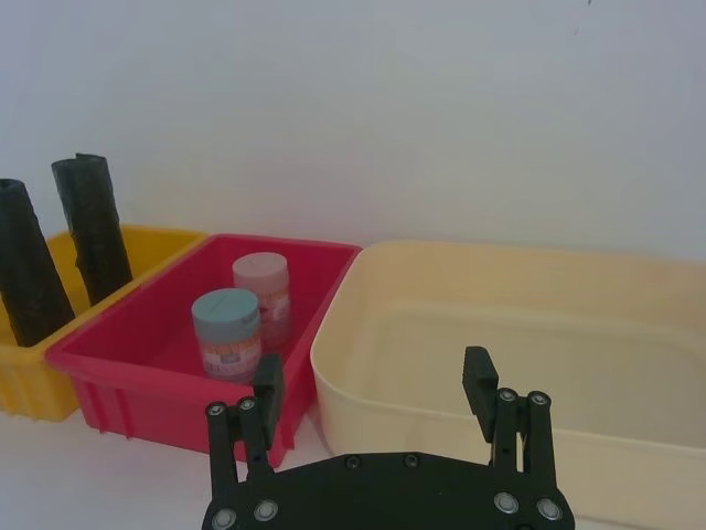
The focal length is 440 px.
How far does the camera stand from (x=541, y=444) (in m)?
0.127

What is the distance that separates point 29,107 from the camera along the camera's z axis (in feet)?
1.764

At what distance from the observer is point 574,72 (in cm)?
38.2

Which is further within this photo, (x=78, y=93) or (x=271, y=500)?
(x=78, y=93)

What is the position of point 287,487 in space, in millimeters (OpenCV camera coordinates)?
(-17, 55, 106)

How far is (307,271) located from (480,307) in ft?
0.612

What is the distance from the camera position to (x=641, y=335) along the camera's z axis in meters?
0.408

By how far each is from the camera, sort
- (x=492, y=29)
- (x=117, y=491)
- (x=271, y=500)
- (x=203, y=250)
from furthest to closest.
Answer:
(x=203, y=250) → (x=492, y=29) → (x=117, y=491) → (x=271, y=500)

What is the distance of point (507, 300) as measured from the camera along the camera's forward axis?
447 mm

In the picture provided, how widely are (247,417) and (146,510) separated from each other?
19.2 cm

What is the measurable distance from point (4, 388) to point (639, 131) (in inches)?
22.15

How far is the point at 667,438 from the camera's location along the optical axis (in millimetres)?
315

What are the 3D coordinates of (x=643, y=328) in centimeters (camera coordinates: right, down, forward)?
(27.7, 6.1, 41.2)

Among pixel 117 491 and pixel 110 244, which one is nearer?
pixel 117 491

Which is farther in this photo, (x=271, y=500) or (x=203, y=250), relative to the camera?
(x=203, y=250)

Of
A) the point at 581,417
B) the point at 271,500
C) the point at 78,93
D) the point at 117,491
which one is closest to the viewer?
the point at 271,500

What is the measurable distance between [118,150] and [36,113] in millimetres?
115

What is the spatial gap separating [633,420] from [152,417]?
0.356 metres

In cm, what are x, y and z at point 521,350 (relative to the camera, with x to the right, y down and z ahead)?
(15.6, 8.0, 40.5)

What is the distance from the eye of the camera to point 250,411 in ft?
0.464

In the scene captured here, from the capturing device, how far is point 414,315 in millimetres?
450

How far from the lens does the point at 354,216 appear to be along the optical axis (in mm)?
503

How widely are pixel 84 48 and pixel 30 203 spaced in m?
0.256
